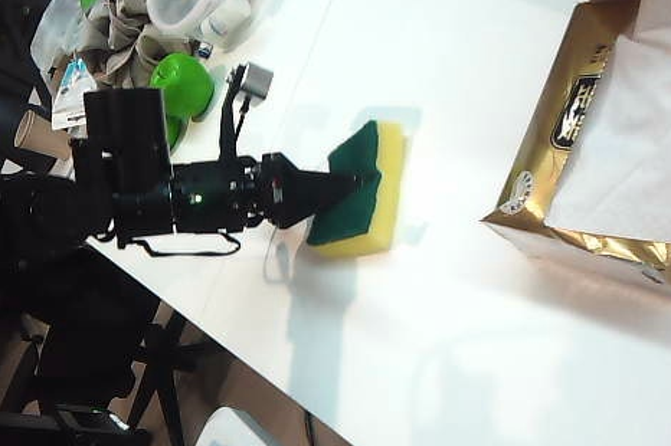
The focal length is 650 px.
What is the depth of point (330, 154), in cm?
57.2
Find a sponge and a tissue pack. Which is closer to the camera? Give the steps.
Sponge: at (357, 226), depth: about 50.7 cm
Tissue pack: at (664, 266), depth: about 29.7 cm
Comparison: 29.7 < 50.7
Closer: tissue pack
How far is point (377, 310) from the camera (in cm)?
49.8
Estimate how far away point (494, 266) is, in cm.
42.4
